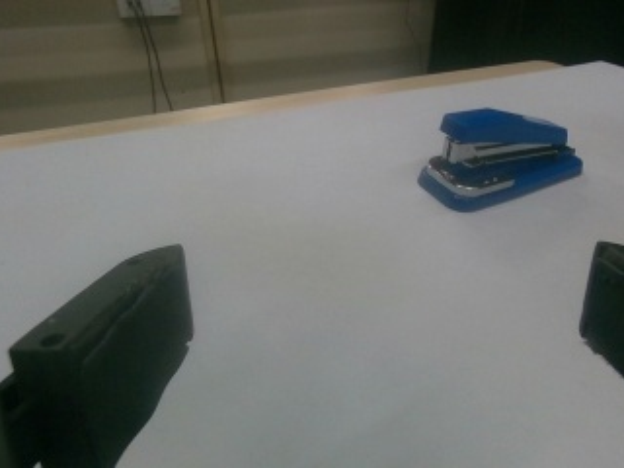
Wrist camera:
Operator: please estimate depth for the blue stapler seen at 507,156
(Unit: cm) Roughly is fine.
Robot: Seen from the camera, the blue stapler seen at 507,156 lies at a depth of 31 centimetres.
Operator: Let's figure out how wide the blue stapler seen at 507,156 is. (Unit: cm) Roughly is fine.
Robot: For the blue stapler seen at 507,156, the width is 7 centimetres.
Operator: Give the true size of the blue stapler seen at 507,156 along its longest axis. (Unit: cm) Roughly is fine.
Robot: The true length of the blue stapler seen at 507,156, not its pixel size, is 12 centimetres.
